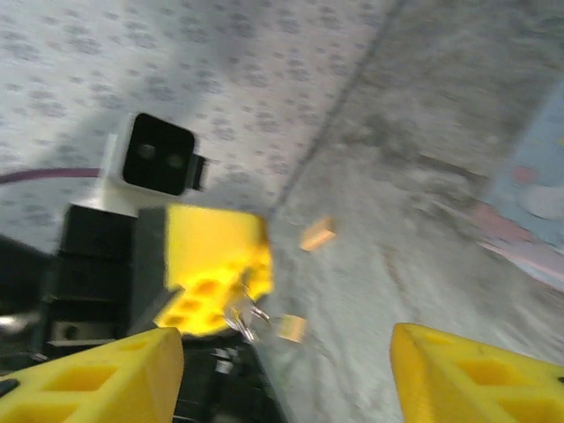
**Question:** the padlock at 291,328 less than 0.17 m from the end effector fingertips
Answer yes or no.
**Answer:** no

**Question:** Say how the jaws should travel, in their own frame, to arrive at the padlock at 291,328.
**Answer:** 0.011 m right; 0.257 m down; 0.272 m forward

